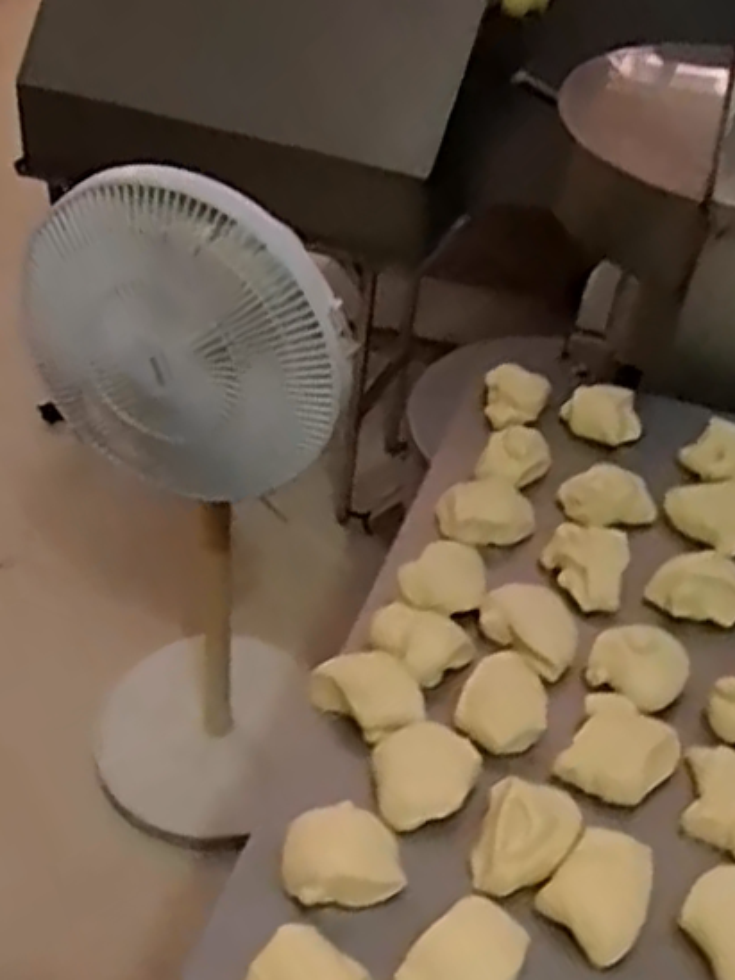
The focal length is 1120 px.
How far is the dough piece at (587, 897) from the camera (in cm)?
62.4
